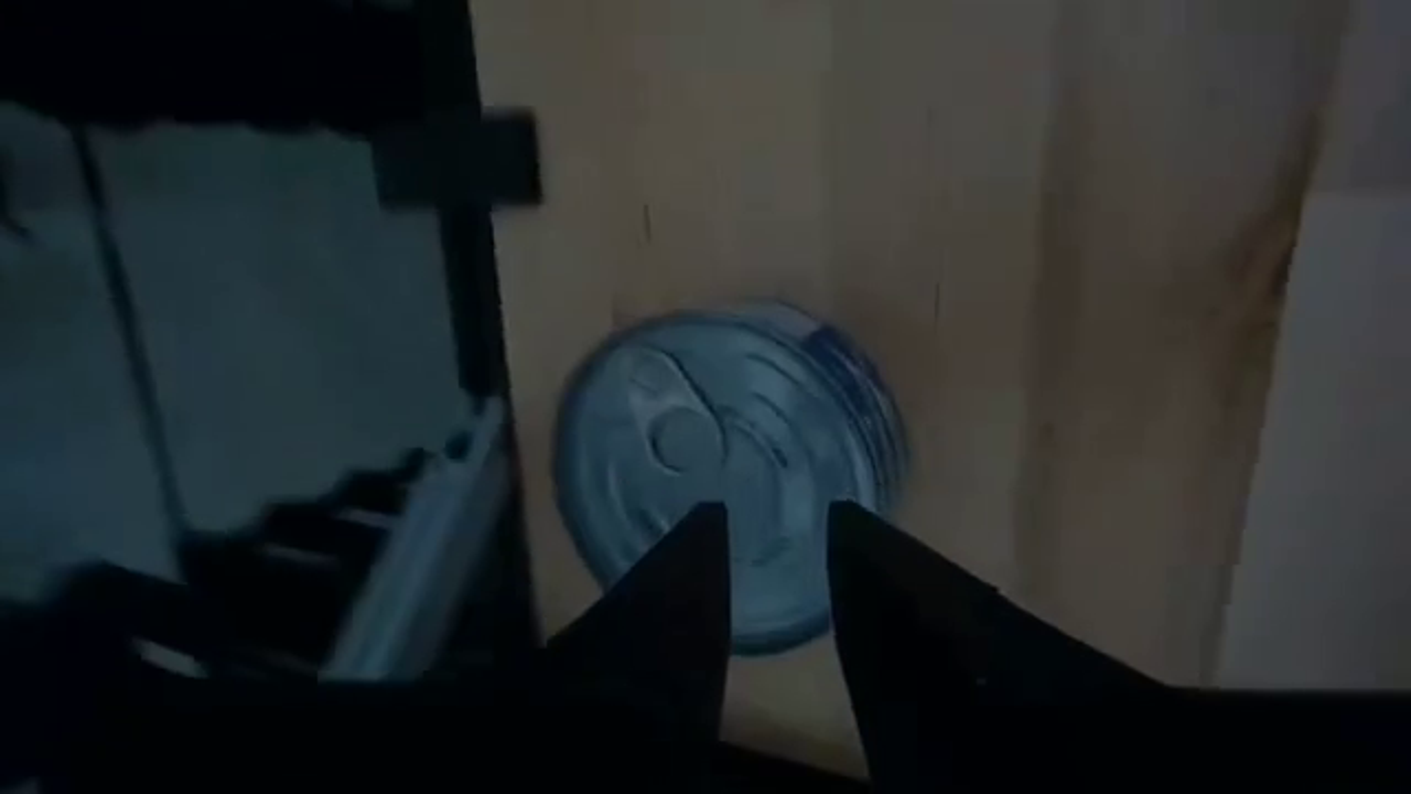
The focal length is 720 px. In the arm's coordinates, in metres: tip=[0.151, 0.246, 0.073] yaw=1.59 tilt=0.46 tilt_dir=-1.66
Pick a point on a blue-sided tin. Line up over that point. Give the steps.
Blue-sided tin: pixel (728, 477)
Spot straight below the gripper: (866, 425)
Error right in the picture ≈ -0.028 m
Error up in the picture ≈ -0.014 m
Picture right, in the arm's axes = (cos(yaw), sin(yaw)) = (cos(1.59), sin(1.59)) = (-0.019, 1.000)
Picture up, in the arm's axes = (-sin(yaw), cos(yaw)) = (-1.000, -0.019)
Move = error right × picture right + error up × picture up = -0.028 × (-0.019, 1.000) + (-0.014) × (-1.000, -0.019) = (0.015, -0.028) m
Target = tip + move = (0.151, 0.246) + (0.015, -0.028) = (0.166, 0.218) m
Distance to move = √(0.015² + (-0.028)²) = 0.032 m
Already lined up (within 0.02 m)? 0.032 ≥ 0.02, so no
